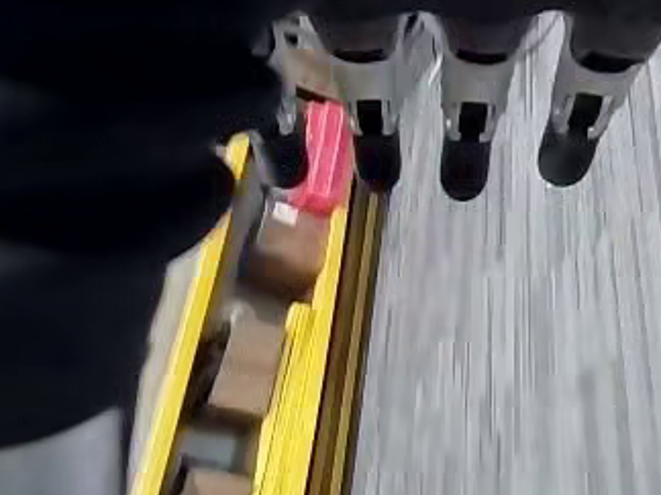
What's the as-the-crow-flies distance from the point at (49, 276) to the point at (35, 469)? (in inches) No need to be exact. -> 1 in
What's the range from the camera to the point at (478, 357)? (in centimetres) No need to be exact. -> 139 cm
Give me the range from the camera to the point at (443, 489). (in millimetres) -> 1382 mm
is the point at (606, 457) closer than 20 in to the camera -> no
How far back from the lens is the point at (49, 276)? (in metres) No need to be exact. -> 0.06 m
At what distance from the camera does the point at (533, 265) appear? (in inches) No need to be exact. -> 51 in
